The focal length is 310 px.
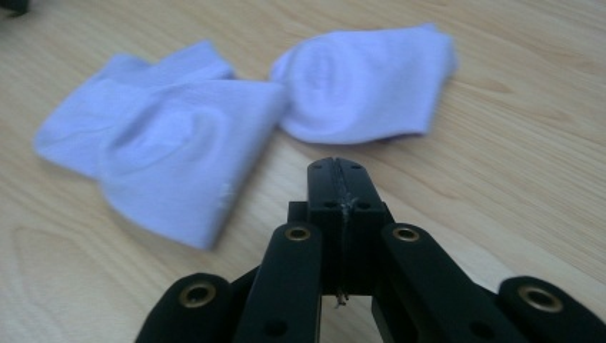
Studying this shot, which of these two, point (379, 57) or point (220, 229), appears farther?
point (379, 57)

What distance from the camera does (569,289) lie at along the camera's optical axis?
133 mm

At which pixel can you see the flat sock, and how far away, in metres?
[169, 150], 0.150 metres

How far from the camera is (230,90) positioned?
16.4cm

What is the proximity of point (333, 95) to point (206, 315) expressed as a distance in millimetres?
136

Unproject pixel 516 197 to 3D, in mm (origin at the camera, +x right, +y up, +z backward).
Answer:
(107, -13, -154)

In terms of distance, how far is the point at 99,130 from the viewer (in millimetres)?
153

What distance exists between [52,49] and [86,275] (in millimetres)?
145

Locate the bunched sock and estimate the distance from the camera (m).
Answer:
(363, 82), 0.168 m

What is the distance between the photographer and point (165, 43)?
0.635ft

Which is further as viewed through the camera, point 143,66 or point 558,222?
point 143,66

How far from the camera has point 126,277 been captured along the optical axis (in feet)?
0.40

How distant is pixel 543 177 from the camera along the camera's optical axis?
0.530 feet

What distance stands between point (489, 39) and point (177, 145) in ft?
0.73

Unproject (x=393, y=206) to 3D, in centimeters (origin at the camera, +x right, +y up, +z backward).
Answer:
(4.3, -1.7, -14.7)

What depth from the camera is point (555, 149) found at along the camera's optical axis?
0.565 ft

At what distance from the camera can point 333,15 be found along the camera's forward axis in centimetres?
22.1

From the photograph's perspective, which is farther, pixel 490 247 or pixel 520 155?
pixel 520 155

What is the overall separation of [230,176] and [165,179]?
29mm
